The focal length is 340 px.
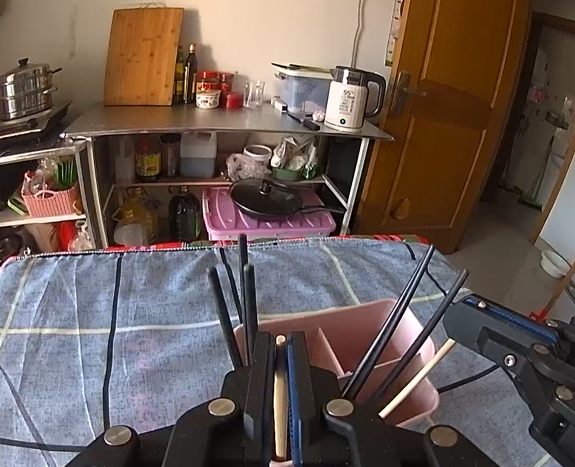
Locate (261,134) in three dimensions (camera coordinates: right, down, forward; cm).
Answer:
(-12.2, -47.5, 156.5)

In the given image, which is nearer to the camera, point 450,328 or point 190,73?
point 450,328

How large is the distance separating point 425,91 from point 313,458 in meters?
1.512

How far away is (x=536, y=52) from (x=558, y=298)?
2.738 m

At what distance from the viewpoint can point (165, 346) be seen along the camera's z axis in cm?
34.9

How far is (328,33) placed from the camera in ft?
4.511

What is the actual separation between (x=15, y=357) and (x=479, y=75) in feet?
6.051

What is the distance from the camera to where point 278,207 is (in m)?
1.340

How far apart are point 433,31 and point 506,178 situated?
2446 mm

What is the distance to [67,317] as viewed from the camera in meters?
0.354

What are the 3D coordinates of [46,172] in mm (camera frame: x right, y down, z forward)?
(-870, -237, 971)

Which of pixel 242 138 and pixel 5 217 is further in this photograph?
pixel 242 138

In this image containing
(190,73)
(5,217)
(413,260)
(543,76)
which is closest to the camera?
(413,260)

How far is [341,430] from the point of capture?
7.0 cm

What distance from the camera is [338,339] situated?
26.3cm

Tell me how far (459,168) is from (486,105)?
37.2 centimetres

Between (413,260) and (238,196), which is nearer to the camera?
(413,260)

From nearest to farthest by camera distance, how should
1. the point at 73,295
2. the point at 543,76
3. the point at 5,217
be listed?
the point at 73,295, the point at 5,217, the point at 543,76

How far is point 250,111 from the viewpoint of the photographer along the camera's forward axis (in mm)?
1309

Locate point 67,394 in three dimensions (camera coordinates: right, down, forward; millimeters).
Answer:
(-232, 166, 268)

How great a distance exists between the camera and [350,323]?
0.859 feet

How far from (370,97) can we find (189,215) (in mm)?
960

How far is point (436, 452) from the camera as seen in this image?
0.058m
